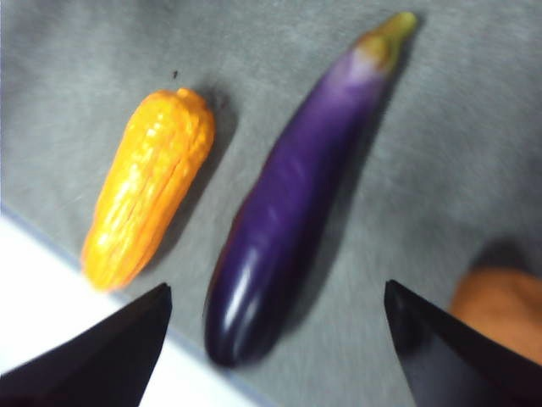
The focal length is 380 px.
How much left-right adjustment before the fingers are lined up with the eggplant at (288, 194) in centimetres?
0.4 cm to the right
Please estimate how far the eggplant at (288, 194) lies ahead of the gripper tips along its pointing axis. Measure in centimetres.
About 6.6 cm
